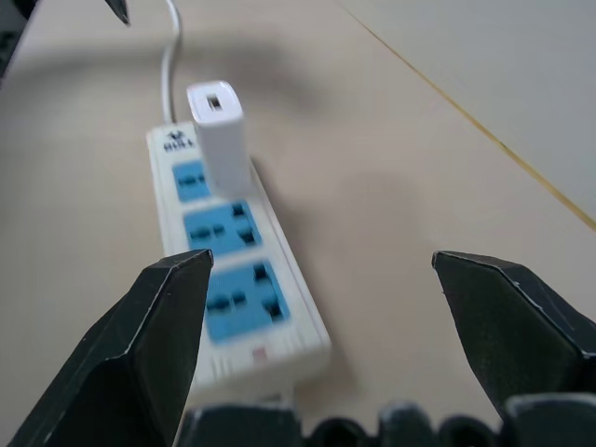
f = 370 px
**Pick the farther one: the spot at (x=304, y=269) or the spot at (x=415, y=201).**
The spot at (x=415, y=201)

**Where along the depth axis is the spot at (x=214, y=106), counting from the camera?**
18.7 centimetres

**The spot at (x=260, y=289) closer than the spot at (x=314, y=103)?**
Yes

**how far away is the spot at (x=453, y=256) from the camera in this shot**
9.4 centimetres

